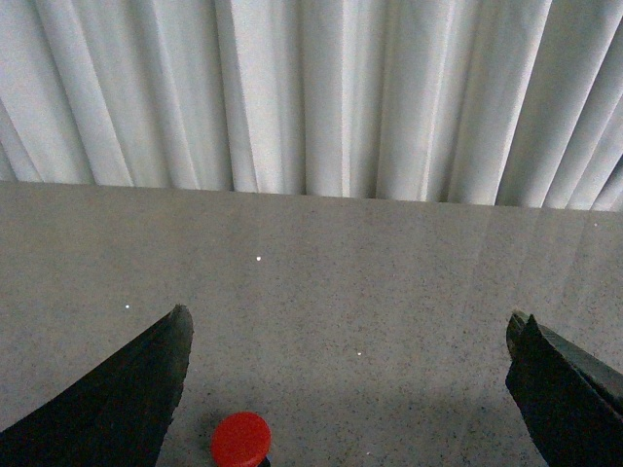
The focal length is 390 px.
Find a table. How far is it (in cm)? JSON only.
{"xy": [389, 293], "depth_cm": 47.7}
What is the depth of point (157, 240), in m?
0.584
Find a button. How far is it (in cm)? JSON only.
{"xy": [241, 441], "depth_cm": 24.0}
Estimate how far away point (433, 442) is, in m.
0.314
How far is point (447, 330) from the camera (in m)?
0.423
